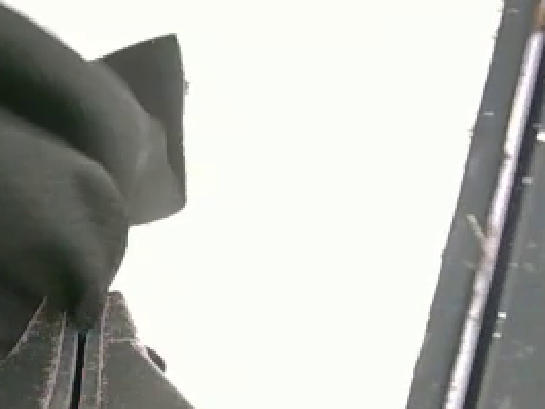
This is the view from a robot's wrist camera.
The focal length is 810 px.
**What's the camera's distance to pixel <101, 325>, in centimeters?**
12.0 cm or so.

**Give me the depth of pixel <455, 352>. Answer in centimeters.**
It's 35.0 cm away.

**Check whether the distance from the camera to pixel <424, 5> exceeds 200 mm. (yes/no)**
yes

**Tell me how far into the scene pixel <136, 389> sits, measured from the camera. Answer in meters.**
Depth: 0.095 m.

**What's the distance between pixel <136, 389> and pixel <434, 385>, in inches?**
Approximately 10.5 in.

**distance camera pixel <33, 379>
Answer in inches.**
That's 3.8 in.

